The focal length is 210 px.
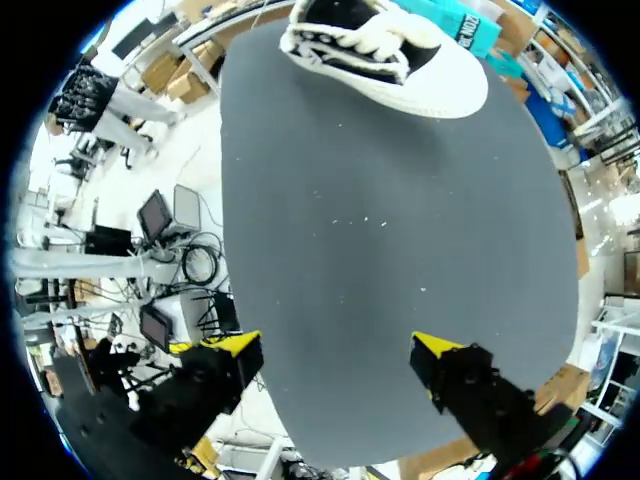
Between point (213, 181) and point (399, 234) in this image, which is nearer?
point (399, 234)

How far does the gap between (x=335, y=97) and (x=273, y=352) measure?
404mm

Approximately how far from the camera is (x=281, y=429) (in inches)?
38.94

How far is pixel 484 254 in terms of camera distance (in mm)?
246

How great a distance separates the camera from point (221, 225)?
948 mm

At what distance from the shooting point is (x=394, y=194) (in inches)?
10.22

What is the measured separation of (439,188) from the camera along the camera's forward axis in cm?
25.6

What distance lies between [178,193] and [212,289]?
52.3 cm

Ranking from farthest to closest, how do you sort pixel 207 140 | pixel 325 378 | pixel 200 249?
1. pixel 207 140
2. pixel 200 249
3. pixel 325 378

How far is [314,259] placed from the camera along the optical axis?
0.262 metres

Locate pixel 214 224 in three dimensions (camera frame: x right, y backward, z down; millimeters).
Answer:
(-615, -952, -163)

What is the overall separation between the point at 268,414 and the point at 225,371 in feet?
4.552

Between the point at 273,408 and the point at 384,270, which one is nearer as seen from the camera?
the point at 384,270

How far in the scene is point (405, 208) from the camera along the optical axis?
25.8 centimetres

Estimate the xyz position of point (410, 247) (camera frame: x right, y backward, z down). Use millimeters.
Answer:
(98, -255, -11)

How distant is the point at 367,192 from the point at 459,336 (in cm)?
23.9

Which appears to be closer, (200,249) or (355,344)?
(355,344)

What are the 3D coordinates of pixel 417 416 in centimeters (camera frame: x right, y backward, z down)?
(13.3, -24.1, 25.4)

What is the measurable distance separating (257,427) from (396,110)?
1.691 metres

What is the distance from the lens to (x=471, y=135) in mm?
255

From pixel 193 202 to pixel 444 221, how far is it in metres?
1.145

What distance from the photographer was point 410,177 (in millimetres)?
259

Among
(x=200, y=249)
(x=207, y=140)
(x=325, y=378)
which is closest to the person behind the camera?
(x=325, y=378)
